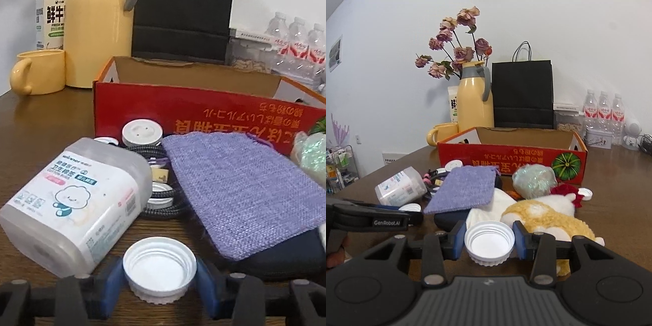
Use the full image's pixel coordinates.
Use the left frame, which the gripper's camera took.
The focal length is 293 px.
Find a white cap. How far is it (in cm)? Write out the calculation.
Location: (160, 270)
Opposite edges: (149, 237), (174, 301)
Apparent size = sqrt((174 - 149)^2 + (301 - 237)^2) = 69 px
Real size ≈ 3.8 cm
Distance = focal length * real size / apparent size = 293 * 3.8 / 69 = 16.1 cm
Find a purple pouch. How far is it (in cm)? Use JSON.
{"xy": [245, 189], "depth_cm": 20.1}
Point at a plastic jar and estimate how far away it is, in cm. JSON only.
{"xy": [77, 208], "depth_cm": 15.2}
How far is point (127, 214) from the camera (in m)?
0.17
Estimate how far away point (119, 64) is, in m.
0.47
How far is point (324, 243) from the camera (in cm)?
16.6
